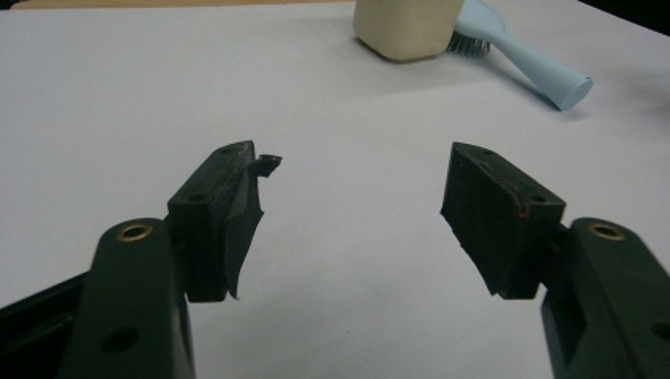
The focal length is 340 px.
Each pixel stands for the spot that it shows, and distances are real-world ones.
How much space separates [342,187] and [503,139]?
0.455ft

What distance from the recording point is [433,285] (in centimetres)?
15.8

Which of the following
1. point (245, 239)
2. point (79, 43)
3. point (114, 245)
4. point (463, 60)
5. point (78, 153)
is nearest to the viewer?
point (114, 245)

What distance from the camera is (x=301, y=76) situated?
288mm

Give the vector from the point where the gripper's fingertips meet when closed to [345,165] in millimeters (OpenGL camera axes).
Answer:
(1, 11, -104)

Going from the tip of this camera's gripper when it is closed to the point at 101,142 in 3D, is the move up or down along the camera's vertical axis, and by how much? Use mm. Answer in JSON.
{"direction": "up", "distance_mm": 23}

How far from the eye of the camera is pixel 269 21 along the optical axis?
37.2 centimetres

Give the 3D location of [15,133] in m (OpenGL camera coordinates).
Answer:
(-0.186, 0.033, -0.197)

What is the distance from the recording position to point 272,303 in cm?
14.3

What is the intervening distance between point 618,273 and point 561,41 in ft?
1.62

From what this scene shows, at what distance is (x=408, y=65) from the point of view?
329 mm

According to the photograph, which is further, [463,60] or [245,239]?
[463,60]

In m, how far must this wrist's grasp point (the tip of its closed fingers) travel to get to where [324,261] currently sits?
0.07

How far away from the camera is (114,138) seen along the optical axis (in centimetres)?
20.4

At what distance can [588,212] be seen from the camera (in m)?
0.21

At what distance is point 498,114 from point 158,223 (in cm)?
27.9

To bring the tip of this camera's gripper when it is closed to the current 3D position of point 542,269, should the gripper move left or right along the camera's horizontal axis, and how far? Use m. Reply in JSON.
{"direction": "right", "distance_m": 0.044}

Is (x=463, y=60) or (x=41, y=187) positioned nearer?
(x=41, y=187)

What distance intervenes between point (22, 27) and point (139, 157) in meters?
0.22

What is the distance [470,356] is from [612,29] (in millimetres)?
596

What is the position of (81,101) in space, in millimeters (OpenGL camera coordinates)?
(-169, 59, -226)

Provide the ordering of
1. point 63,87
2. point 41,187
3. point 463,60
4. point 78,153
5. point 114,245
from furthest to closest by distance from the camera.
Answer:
point 463,60
point 63,87
point 78,153
point 41,187
point 114,245

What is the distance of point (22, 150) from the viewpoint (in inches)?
7.39

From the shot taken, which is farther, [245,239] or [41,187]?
[41,187]

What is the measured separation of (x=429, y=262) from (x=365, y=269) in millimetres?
32

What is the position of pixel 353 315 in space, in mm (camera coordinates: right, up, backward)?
(7, -52, -143)

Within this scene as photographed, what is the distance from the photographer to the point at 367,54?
33.6 cm
